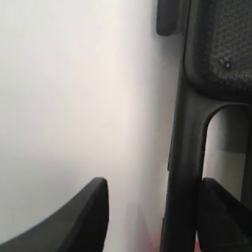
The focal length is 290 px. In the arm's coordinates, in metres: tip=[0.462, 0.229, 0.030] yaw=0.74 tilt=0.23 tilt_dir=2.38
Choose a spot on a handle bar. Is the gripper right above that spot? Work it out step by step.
Handle bar: pixel (185, 180)
Where the gripper would land: (152, 183)
Error right in the image: about 0.013 m
Error up in the image: about 0.014 m
Image right, in the arm's axes = (cos(yaw), sin(yaw)) = (cos(0.74), sin(0.74)) = (0.738, 0.674)
Image up, in the arm's axes = (-sin(yaw), cos(yaw)) = (-0.674, 0.738)
Move = error right * image right + error up * image up = 0.013 * (0.738, 0.674) + 0.014 * (-0.674, 0.738) = (0.000, 0.019) m
Target = tip + move = (0.462, 0.229) + (0.000, 0.019) = (0.462, 0.248) m
Distance to move = sqrt(0.000^2 + 0.019^2) = 0.019 m
Lined up (within 0.02 m)? 0.019 < 0.02, so yes
